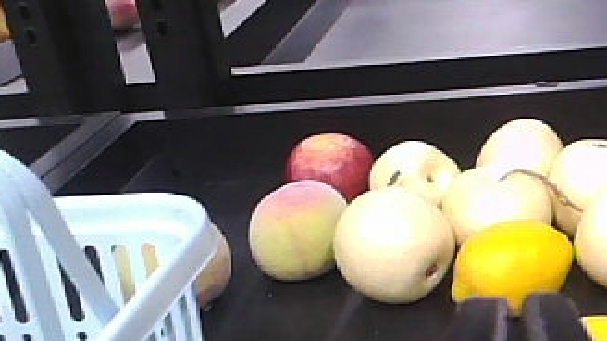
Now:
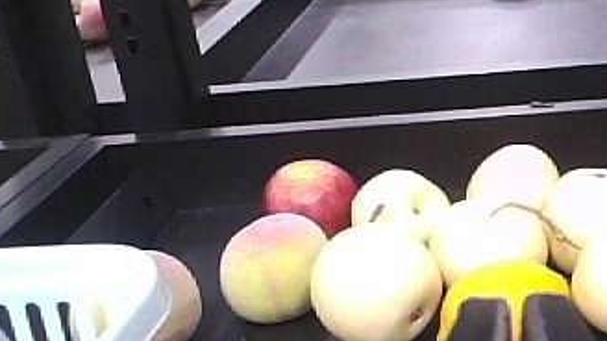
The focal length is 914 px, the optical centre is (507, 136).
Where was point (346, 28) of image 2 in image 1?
[359, 16]
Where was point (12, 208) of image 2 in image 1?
[53, 176]
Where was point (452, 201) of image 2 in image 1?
[463, 169]
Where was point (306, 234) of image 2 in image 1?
[328, 198]
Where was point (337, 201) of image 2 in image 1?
[356, 170]
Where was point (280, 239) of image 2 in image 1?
[304, 203]
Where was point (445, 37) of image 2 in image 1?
[454, 24]
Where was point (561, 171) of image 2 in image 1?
[565, 142]
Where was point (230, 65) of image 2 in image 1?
[250, 50]
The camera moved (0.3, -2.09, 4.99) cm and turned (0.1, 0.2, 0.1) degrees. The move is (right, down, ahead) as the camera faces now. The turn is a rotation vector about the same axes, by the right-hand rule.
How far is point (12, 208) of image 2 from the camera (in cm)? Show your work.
Same point in image 1: (53, 176)
Lens distortion: too large to triangulate
Depth by eye ≈ 72.4 cm
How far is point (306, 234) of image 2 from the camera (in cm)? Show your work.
Same point in image 1: (328, 198)
Lens distortion: small
Corrected for the turn = (328, 198) rotated by (-0.1, -0.2, -0.1) degrees = (325, 200)
Disparity in y = 200 - 234 = -34 px
Pixels from centre = 200 - 136 = 64 px
Depth = (focal length * move down - pixels from centre * move ahead) / disparity = (914 * (-2.09) - 64 * 4.99) / (-34) = (-1910.26 - 319.36) / (-34) = -2229.62 / (-34) = 65.6 cm
